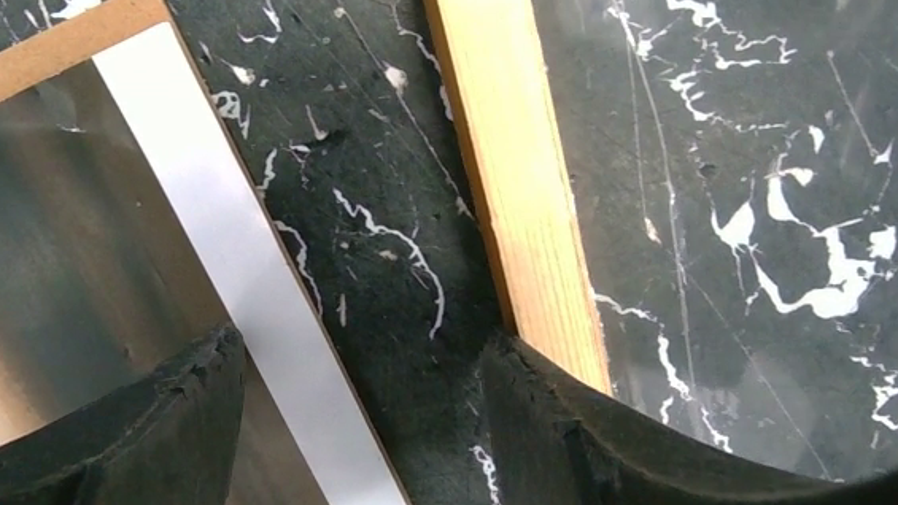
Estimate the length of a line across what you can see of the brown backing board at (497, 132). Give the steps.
Physical size ≈ 1.9 cm
Endpoints: (461, 140), (555, 120)
Apparent size = √((555 − 461)² + (140 − 120)²) = 96 px
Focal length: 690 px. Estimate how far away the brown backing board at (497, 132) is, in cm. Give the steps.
Depth = focal length × physical size ÷ apparent size = 690 × 1.9 ÷ 96 = 13.7 cm
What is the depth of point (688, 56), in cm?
14.1
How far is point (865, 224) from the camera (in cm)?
15.2
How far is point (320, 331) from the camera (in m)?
0.152
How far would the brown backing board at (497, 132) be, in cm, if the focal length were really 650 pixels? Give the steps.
Depth = focal length × physical size ÷ apparent size = 650 × 1.9 ÷ 96 = 12.9 cm
